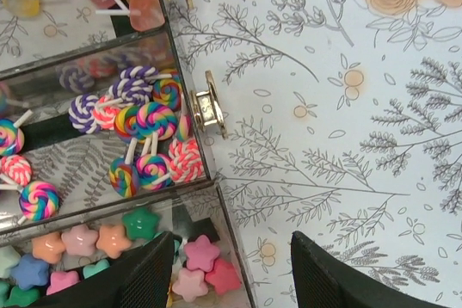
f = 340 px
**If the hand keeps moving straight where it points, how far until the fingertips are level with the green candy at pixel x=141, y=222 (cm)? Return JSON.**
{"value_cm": 4.8}

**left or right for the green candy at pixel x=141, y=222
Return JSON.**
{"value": "left"}

